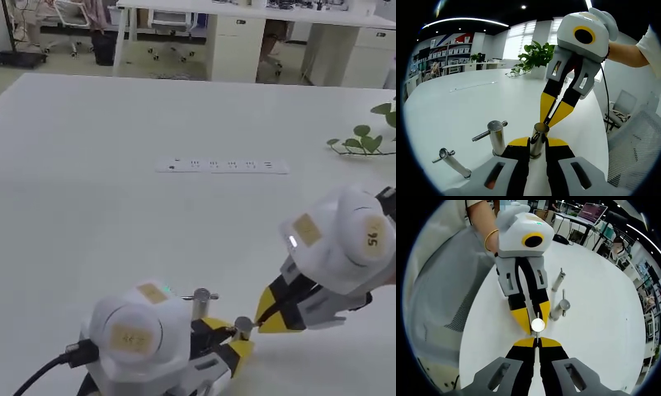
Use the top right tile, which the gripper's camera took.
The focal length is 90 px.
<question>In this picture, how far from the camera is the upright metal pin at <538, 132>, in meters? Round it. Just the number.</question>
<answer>0.09</answer>
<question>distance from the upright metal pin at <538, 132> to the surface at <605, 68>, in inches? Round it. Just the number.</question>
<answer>96</answer>
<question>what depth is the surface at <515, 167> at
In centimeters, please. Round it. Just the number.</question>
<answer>5</answer>
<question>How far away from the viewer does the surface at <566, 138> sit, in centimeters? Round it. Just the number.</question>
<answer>17</answer>
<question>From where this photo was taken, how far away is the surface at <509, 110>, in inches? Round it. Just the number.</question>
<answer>9</answer>
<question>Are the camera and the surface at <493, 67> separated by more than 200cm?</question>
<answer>Yes</answer>
